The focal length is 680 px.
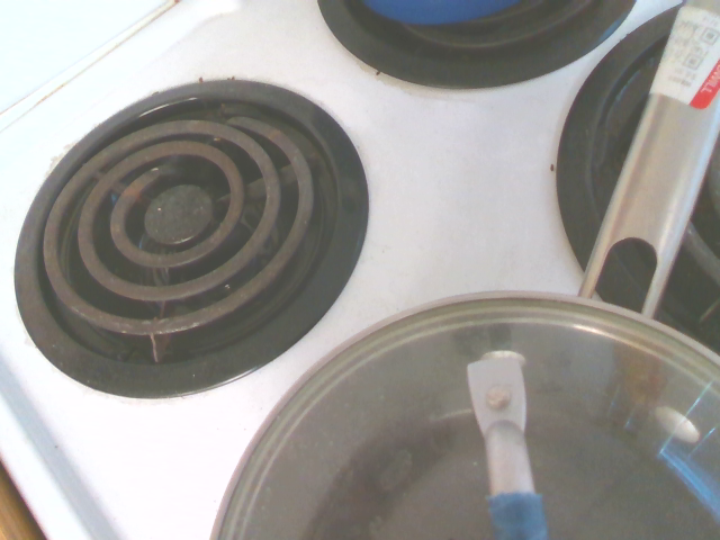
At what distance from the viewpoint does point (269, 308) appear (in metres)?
0.317

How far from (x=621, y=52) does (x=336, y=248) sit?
17.4cm

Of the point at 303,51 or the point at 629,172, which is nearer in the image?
the point at 629,172

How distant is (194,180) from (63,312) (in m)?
0.092

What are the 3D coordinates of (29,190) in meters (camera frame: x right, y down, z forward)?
(-0.183, -0.040, 0.380)

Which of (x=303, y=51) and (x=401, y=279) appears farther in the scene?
(x=303, y=51)

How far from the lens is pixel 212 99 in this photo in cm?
38.2

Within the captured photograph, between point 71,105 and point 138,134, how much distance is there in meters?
0.060

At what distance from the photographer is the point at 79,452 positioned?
30.3 cm

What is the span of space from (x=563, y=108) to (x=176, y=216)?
0.205 meters

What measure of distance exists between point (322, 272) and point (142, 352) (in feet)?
0.297

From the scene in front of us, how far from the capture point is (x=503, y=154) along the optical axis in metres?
0.343

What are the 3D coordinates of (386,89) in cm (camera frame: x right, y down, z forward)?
(1.4, -9.5, 37.3)

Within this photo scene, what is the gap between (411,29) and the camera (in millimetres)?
379

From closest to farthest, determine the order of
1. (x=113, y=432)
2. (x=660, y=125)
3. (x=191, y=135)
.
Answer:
(x=660, y=125) → (x=113, y=432) → (x=191, y=135)

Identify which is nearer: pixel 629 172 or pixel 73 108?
pixel 629 172

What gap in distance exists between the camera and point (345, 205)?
0.339 m

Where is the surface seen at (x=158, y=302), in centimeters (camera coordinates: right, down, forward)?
(-9.6, 1.8, 32.2)

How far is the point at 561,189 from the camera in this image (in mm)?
322

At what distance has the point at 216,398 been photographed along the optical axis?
30.5cm

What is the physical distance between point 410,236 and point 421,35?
0.120m

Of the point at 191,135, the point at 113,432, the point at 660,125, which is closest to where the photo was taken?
the point at 660,125

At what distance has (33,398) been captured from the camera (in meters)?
0.317
